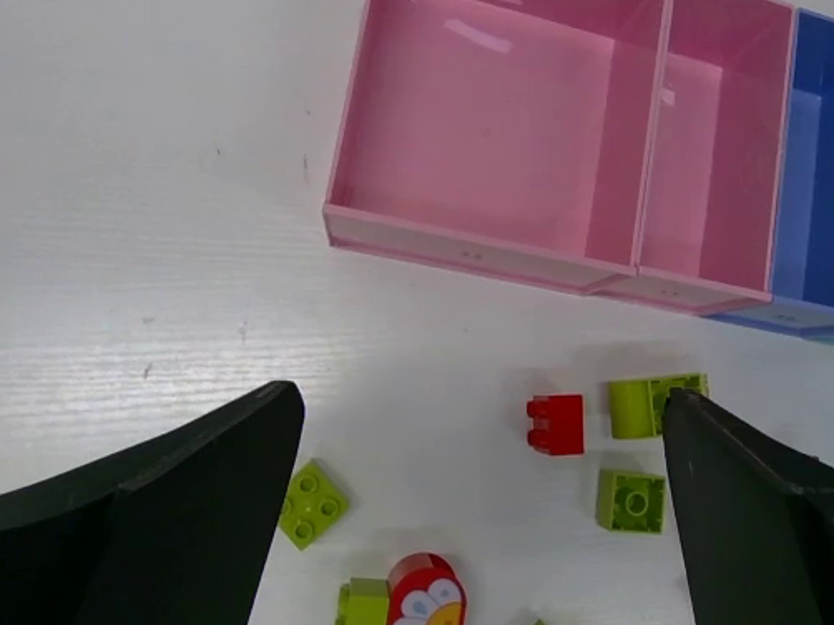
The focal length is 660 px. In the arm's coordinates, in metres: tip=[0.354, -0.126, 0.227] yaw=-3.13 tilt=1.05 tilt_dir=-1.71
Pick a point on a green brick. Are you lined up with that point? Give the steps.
Green brick: pixel (630, 499)
Going straight down, the gripper lands at: (394, 412)
Gap right in the image ≈ 0.130 m
Gap up in the image ≈ -0.048 m
Image right, in the arm's axes = (cos(yaw), sin(yaw)) = (cos(-3.13), sin(-3.13)) = (-1.000, -0.012)
Image up, in the arm's axes = (-sin(yaw), cos(yaw)) = (0.012, -1.000)
Move = gap right · image right + gap up · image up = 0.130 · (-1.000, -0.012) + (-0.048) · (0.012, -1.000) = (-0.131, 0.046) m
New position = tip + move = (0.354, -0.126) + (-0.131, 0.046) = (0.223, -0.080) m
Distance to move = √((-0.131)² + 0.046²) = 0.139 m
Lined up (within 0.02 m)? 0.139 ≥ 0.02, so no
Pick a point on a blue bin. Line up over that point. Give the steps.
Blue bin: pixel (829, 286)
Going straight down, the gripper lands at: (394, 412)
Gap right in the image ≈ 0.258 m
Gap up in the image ≈ 0.077 m
Image right, in the arm's axes = (cos(yaw), sin(yaw)) = (cos(-3.13), sin(-3.13)) = (-1.000, -0.012)
Image up, in the arm's axes = (-sin(yaw), cos(yaw)) = (0.012, -1.000)
Move = gap right · image right + gap up · image up = 0.258 · (-1.000, -0.012) + 0.077 · (0.012, -1.000) = (-0.257, -0.080) m
New position = tip + move = (0.354, -0.126) + (-0.257, -0.080) = (0.097, -0.206) m
Distance to move = √((-0.257)² + (-0.080)²) = 0.269 m
Already lined up (within 0.02 m)? 0.269 ≥ 0.02, so no
